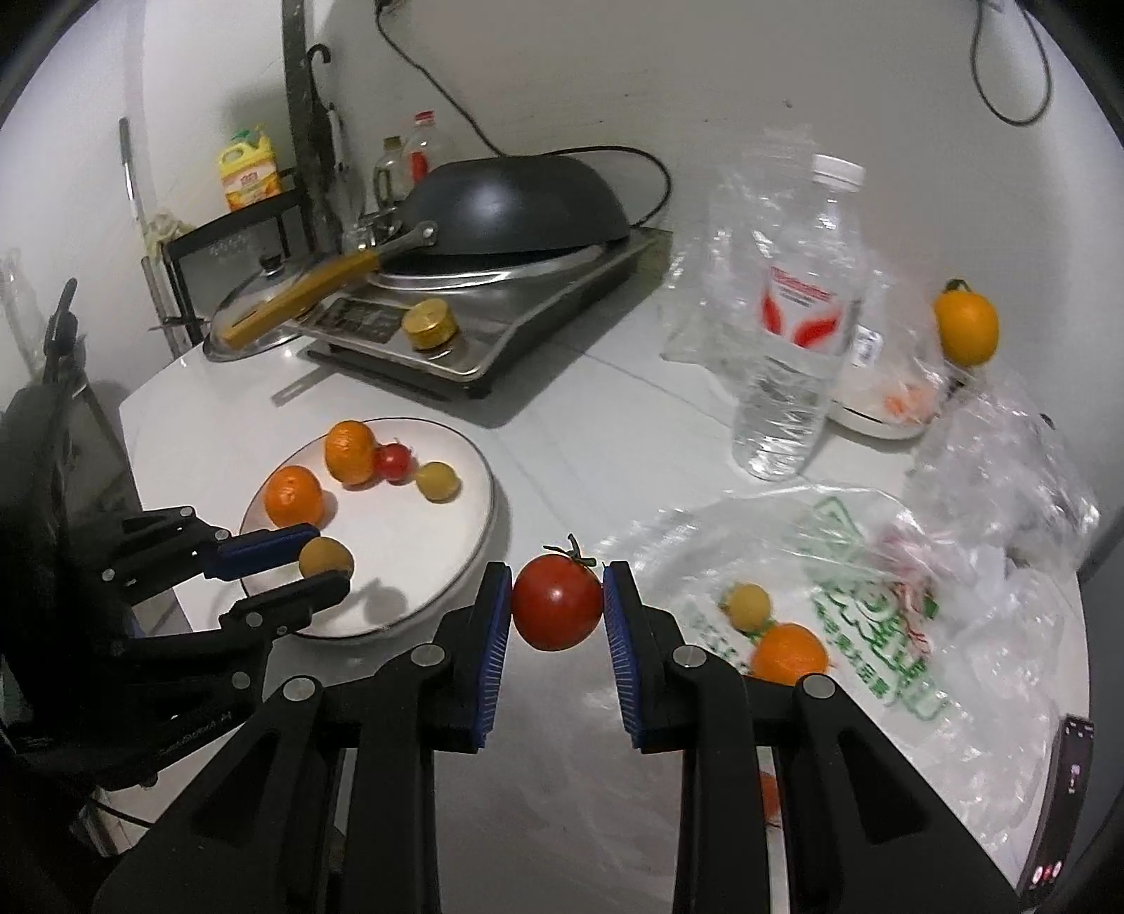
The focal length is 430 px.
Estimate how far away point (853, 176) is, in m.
0.158
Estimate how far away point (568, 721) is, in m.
0.178
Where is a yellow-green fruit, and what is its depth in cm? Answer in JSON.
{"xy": [749, 607], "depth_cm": 20.2}
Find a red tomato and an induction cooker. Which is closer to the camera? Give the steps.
Red tomato: at (556, 602), depth ~ 11.1 cm
Induction cooker: at (492, 331), depth ~ 31.2 cm
Depths: 11.1 < 31.2
Answer: red tomato
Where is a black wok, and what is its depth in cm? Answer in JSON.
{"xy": [520, 204], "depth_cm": 39.0}
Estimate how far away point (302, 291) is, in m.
0.341
